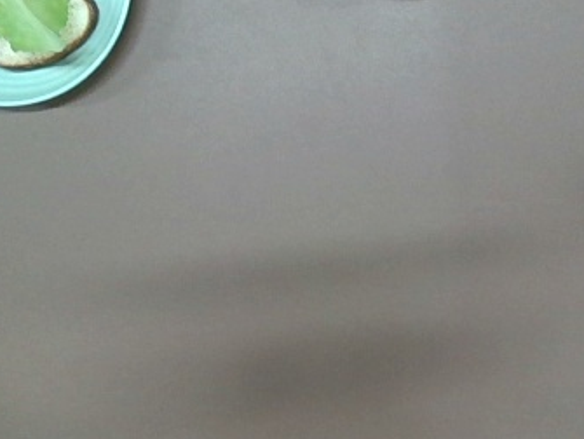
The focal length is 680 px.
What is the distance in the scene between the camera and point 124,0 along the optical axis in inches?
20.07

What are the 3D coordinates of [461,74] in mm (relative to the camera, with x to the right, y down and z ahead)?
(131, -112, 520)

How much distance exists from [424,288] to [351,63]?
0.618ft

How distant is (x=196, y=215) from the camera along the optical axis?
0.549m

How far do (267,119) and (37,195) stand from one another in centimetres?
19.4

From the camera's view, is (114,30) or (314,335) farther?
(314,335)

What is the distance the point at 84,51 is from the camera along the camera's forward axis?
523mm

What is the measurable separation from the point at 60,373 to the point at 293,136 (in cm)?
28.0

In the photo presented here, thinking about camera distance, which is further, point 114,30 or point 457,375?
point 457,375

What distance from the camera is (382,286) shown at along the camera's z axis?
549mm

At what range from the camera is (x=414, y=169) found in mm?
533

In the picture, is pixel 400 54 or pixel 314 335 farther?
pixel 314 335

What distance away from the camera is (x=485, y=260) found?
540 mm

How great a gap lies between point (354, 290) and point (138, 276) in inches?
6.95

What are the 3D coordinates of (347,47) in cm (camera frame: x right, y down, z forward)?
(4.3, -13.1, 52.2)

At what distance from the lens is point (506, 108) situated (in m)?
0.521

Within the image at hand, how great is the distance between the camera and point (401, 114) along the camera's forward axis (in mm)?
527

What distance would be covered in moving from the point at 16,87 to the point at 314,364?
0.318 m

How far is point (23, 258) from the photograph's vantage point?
563 mm

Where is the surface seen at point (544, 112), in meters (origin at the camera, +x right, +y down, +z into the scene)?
(0.198, -0.084, 0.520)

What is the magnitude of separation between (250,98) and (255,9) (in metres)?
0.066
